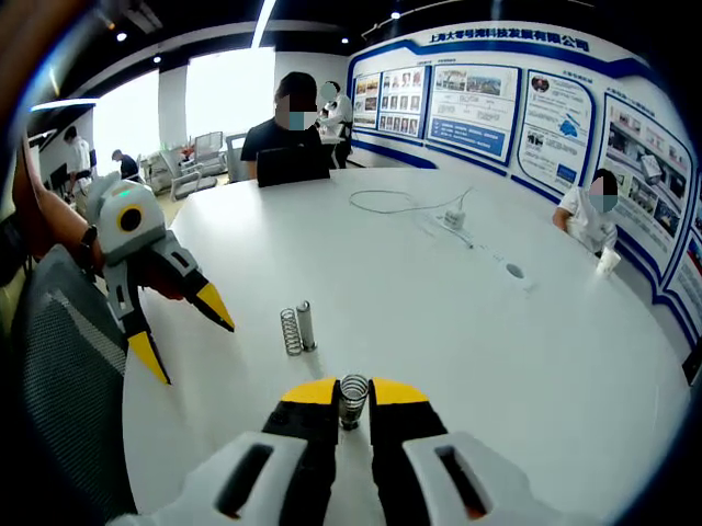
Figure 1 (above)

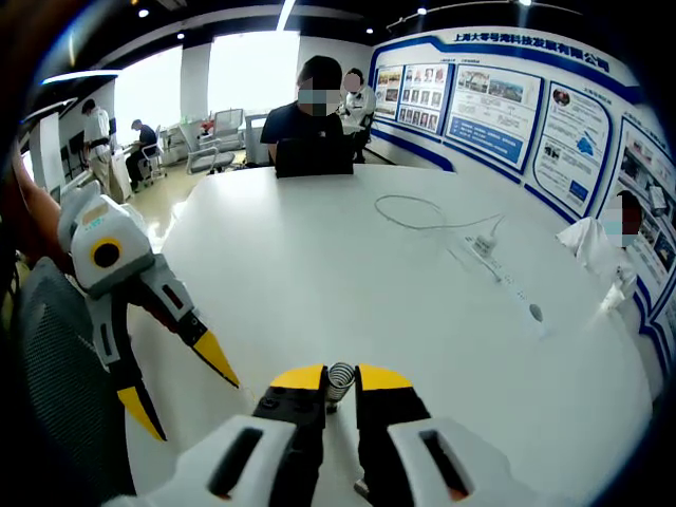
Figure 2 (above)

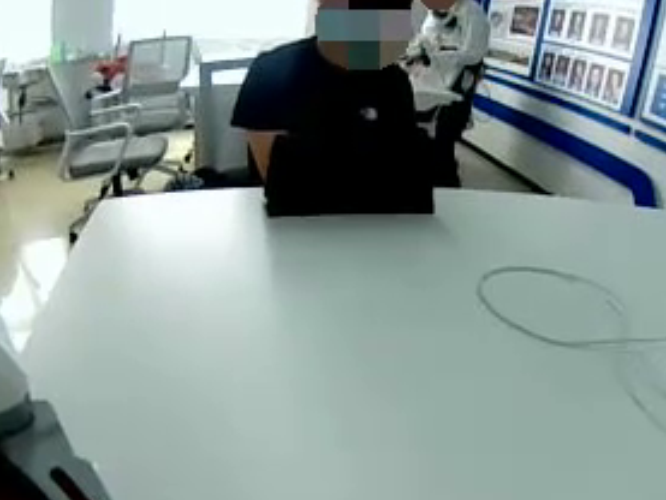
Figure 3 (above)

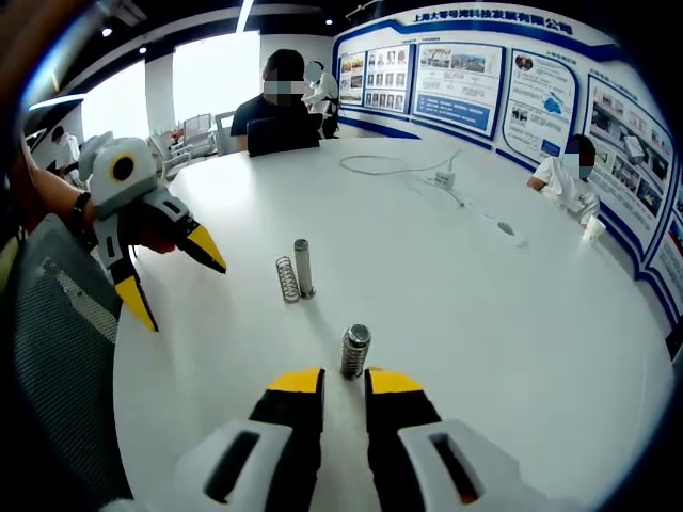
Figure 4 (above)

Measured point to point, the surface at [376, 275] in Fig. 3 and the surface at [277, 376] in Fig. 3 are 0.6 feet apart.
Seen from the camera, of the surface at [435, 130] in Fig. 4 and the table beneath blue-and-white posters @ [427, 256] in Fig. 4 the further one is the surface at [435, 130] in Fig. 4.
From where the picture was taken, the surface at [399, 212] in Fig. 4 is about 1.1 feet away.
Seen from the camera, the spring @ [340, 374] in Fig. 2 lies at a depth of 0.4 feet.
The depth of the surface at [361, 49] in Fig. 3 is 3.1 feet.
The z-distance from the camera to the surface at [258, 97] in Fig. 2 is 10.2 feet.
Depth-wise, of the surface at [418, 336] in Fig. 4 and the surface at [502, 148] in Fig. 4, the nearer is the surface at [418, 336] in Fig. 4.
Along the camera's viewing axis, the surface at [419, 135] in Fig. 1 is 8.4 feet out.
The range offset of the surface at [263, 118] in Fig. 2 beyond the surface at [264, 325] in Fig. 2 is 2.9 feet.
